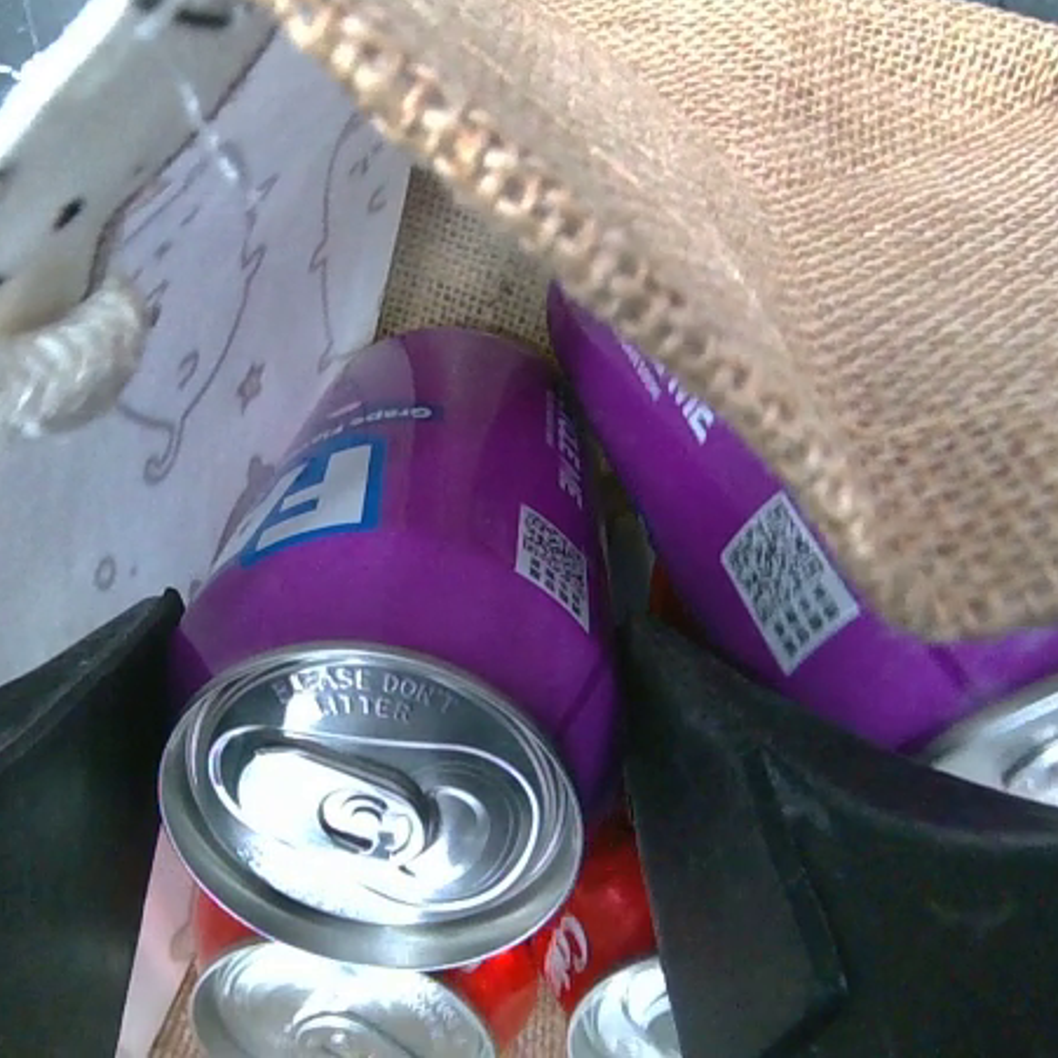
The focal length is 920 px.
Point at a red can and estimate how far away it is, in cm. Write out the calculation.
Pixel: (266, 998)
Endpoints: (201, 973), (525, 1027)
Size in the image = √((525 − 201)² + (1027 − 973)²) = 328 px
Real size ≈ 5.7 cm
Distance from the camera = focal length × real size / size in the image = 920 × 5.7 / 328 = 16.0 cm
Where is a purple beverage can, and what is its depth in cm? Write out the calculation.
Pixel: (390, 754)
Endpoints: (181, 627), (612, 663)
Size in the image = √((612 − 181)² + (663 − 627)²) = 433 px
Real size ≈ 5.5 cm
Distance from the camera = focal length × real size / size in the image = 920 × 5.5 / 433 = 11.7 cm
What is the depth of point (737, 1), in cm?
15.9
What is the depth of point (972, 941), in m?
0.054
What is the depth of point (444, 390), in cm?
15.1
